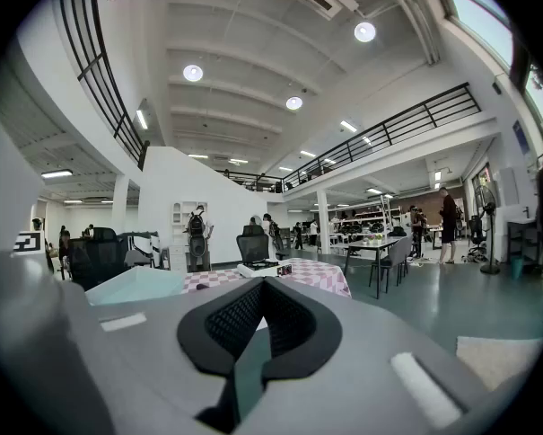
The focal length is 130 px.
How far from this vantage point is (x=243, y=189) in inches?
172.17

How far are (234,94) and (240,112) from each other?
39.50 inches

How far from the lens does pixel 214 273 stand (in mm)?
1032

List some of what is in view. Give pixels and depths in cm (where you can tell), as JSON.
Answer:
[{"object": "stove", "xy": [263, 271], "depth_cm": 88.4}, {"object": "pan", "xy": [134, 284]}]

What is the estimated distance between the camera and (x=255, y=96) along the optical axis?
13.861 feet

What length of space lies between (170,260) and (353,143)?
21.602ft

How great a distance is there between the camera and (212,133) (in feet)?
20.02

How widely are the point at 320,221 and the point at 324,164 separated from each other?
2136 millimetres

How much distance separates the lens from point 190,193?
3.52 m

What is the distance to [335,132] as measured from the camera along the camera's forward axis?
545.9cm

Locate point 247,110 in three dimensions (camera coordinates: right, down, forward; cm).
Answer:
(-105.2, -480.4, 504.7)

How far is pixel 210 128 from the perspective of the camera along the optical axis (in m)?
5.79

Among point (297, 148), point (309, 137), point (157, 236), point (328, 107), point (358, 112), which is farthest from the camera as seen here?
point (297, 148)

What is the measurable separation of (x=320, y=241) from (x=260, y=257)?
3.63m

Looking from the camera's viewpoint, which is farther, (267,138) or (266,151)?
(266,151)

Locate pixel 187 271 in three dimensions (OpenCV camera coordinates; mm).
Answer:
(-2076, 1361, 2903)

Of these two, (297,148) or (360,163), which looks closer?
(360,163)

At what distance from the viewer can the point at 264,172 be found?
8867 mm
